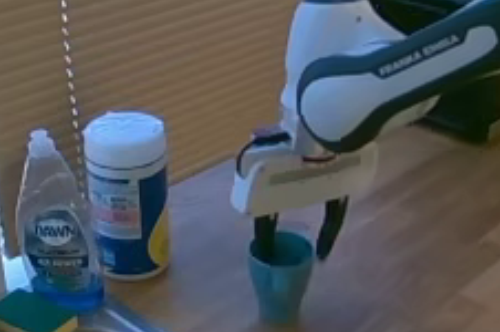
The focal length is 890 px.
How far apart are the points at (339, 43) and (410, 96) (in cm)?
15.9
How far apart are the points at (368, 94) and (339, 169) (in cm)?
24.0
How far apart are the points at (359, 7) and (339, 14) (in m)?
0.02
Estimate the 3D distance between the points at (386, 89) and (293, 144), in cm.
20.3
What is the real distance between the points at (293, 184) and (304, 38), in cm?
17.8
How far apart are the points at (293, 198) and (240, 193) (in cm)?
7.1
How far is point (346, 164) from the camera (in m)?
1.09
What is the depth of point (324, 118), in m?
0.88
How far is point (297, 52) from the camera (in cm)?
98.0
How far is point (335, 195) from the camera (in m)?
1.10
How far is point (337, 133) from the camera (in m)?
0.88
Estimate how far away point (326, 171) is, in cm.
107.3
